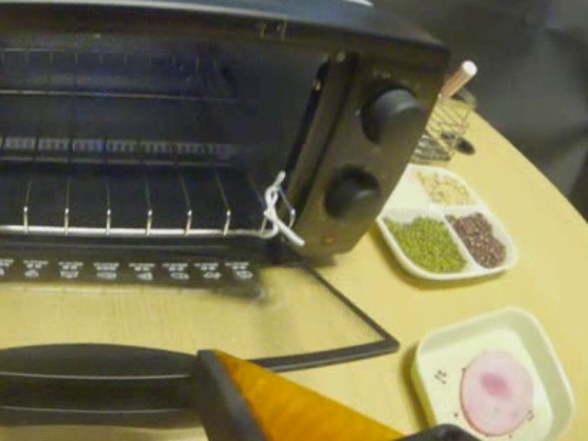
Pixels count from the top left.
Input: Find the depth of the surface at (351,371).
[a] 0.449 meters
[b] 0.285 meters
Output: [b]
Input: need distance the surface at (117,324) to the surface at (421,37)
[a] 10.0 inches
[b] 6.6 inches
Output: [a]
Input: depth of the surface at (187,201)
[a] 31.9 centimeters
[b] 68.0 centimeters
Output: [a]
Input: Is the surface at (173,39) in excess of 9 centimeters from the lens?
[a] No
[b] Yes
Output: [b]
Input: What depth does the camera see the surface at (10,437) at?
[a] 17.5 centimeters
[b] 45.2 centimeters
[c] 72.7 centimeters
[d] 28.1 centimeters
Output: [a]
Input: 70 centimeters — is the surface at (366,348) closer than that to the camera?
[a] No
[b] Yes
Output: [b]
